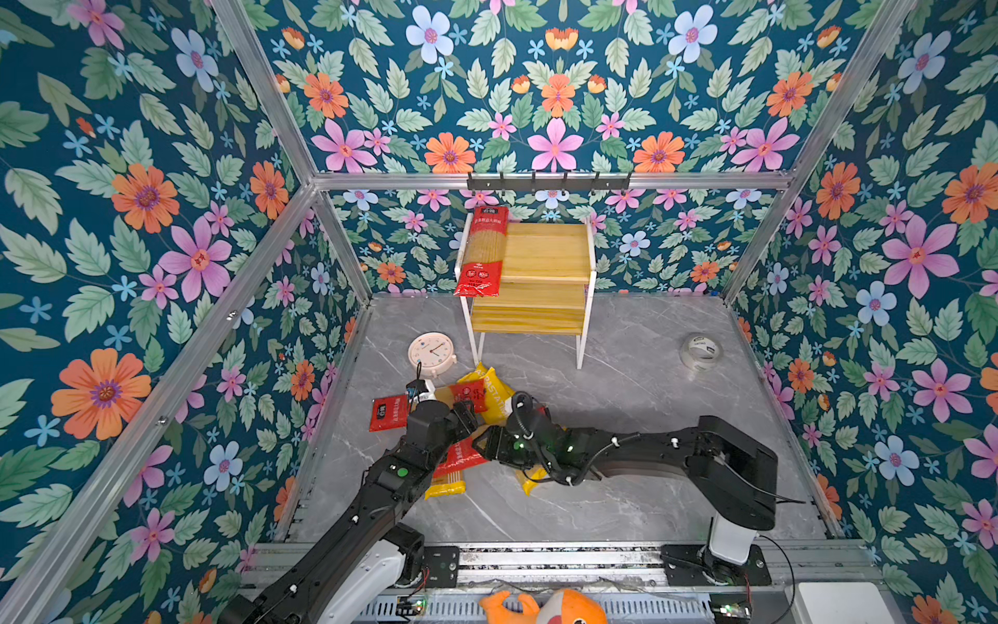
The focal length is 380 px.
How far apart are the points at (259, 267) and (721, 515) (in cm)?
90.6
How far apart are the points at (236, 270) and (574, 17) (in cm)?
80.0
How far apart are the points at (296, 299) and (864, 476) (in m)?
1.329
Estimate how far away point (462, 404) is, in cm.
75.9
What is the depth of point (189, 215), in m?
0.636
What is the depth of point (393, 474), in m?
0.584
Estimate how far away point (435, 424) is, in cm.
62.9
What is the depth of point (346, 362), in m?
1.128
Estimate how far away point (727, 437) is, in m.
0.493
